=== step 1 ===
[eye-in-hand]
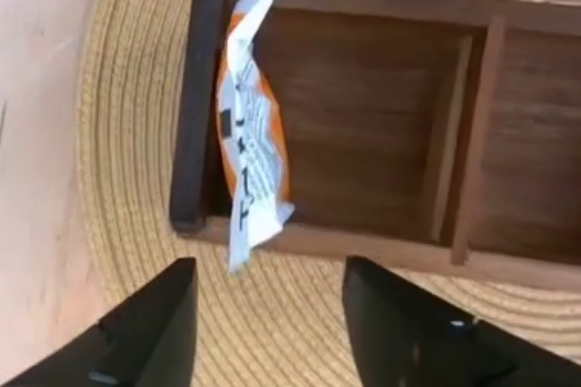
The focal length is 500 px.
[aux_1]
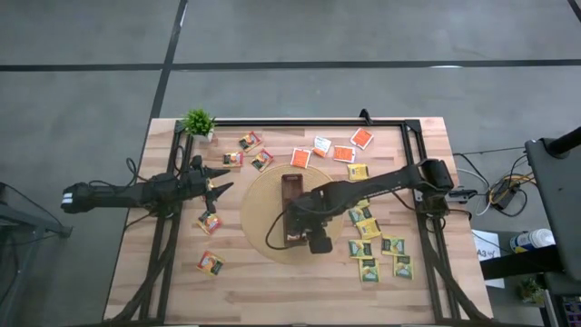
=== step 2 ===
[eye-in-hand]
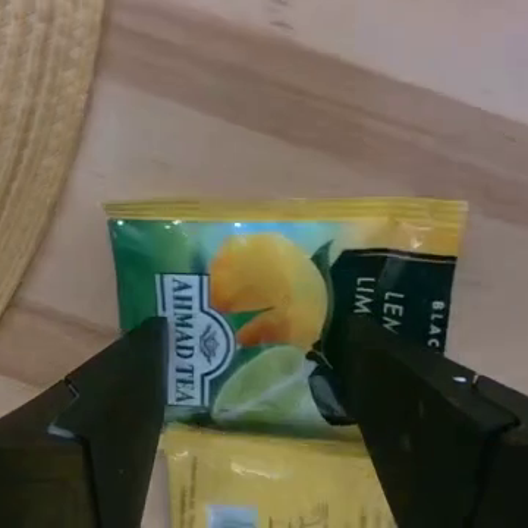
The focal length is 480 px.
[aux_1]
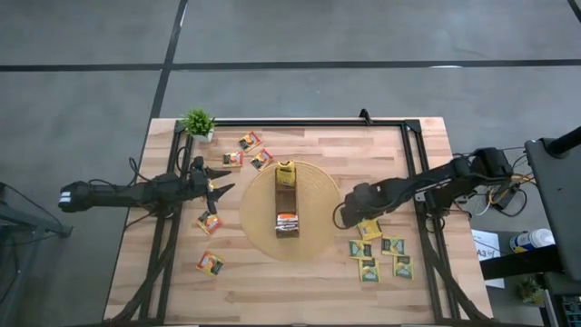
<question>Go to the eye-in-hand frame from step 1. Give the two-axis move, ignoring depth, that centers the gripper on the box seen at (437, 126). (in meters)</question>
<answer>0.060 right, 0.018 up</answer>
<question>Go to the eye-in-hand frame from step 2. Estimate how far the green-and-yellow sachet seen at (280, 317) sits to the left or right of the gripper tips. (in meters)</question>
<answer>0.003 right</answer>
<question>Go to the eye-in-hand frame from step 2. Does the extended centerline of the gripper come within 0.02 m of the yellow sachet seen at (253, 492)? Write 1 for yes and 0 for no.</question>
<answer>0</answer>
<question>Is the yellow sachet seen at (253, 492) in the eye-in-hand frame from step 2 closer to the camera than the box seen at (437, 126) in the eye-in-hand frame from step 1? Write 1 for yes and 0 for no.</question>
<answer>1</answer>
